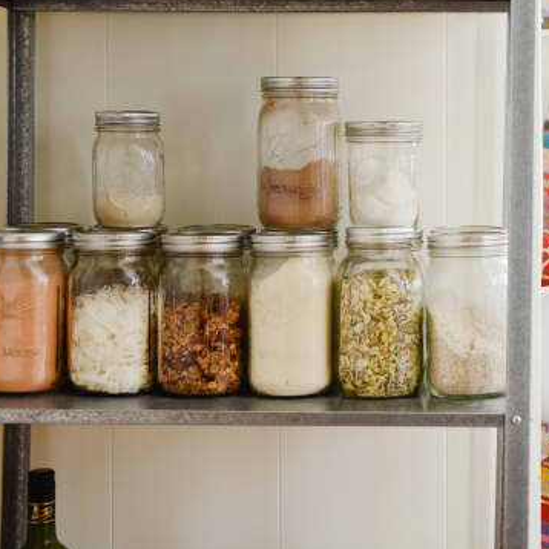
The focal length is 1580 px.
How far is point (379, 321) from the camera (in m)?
1.690
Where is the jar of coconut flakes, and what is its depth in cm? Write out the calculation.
Pixel: (114, 312)
Opposite edges: (109, 393), (117, 230)
Size in the image = √((117 - 109)² + (393 - 230)²) = 163 px
Physical size ≈ 17.5 cm
Depth = focal length · physical size / size in the image = 1580 · 17.5 / 163 = 169.6 cm
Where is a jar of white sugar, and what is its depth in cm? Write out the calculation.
Pixel: (466, 312)
Opposite edges: (466, 226), (466, 397)
Size in the image = 397 - 226 = 171 px
Physical size ≈ 18.6 cm
Depth = focal length · physical size / size in the image = 1580 · 18.6 / 171 = 171.9 cm
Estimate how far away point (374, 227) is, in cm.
170.6
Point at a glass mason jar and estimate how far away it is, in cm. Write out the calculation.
Pixel: (381, 315)
Opposite edges: (379, 397), (382, 229)
Size in the image = √((382 - 379)² + (397 - 229)²) = 168 px
Physical size ≈ 18.1 cm
Depth = focal length · physical size / size in the image = 1580 · 18.1 / 168 = 170.2 cm
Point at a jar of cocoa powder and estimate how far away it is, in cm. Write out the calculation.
Pixel: (298, 154)
Opposite edges: (296, 229), (299, 77)
Size in the image = √((299 - 296)² + (229 - 77)²) = 152 px
Physical size ≈ 16.8 cm
Depth = focal length · physical size / size in the image = 1580 · 16.8 / 152 = 174.6 cm
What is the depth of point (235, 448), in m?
2.002
